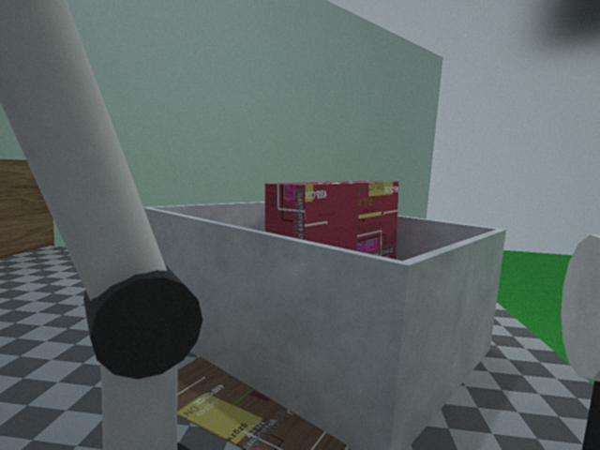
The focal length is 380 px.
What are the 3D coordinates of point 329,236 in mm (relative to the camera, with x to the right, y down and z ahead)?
(34, 14, 439)

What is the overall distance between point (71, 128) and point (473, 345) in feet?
1.522

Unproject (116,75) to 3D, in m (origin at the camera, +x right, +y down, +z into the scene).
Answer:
(-1.192, -0.972, 2.472)

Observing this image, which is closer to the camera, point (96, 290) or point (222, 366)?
point (96, 290)

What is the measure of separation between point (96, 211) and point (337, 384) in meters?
0.243

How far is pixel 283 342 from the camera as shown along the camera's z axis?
37.0 cm

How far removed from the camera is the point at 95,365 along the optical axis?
1.433 feet

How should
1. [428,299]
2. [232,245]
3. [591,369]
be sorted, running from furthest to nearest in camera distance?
1. [232,245]
2. [428,299]
3. [591,369]

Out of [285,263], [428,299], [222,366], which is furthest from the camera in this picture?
[222,366]

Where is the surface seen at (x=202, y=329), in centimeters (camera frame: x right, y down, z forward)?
(-11.7, 12.6, 45.7)

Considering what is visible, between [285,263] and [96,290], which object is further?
[285,263]

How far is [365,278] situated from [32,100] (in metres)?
0.239

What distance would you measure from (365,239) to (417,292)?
204mm

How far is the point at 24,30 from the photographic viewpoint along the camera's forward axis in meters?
0.164

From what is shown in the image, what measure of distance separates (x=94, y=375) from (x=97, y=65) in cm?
252.2

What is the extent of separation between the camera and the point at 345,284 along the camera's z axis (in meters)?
0.317

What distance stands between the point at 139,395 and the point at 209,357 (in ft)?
0.809

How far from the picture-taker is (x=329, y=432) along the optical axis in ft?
1.118

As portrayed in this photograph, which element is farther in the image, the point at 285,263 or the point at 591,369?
the point at 285,263

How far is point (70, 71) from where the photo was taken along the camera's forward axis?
17.7 cm

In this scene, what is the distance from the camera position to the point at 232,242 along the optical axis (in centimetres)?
40.9

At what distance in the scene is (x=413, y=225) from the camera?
0.579 meters

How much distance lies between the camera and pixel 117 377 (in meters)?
0.213
